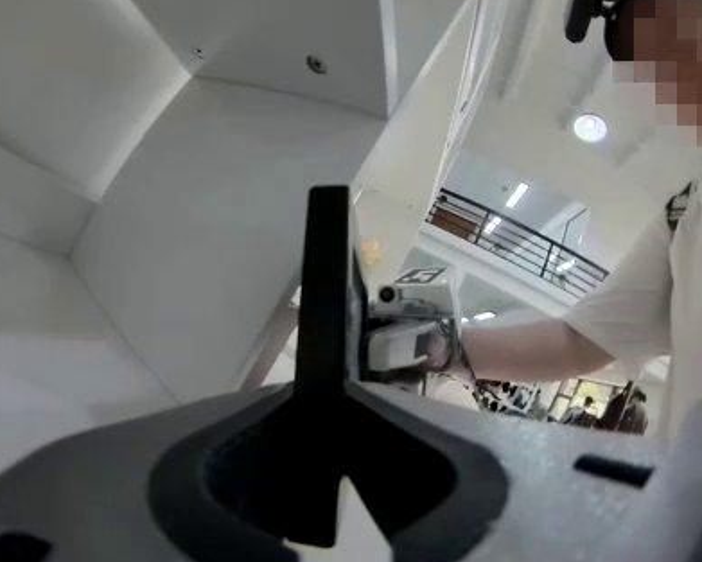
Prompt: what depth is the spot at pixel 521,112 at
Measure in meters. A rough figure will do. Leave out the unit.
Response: 4.2

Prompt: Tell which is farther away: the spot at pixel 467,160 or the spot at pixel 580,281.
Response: spot at pixel 467,160

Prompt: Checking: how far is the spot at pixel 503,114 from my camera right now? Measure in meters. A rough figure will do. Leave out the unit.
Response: 4.4

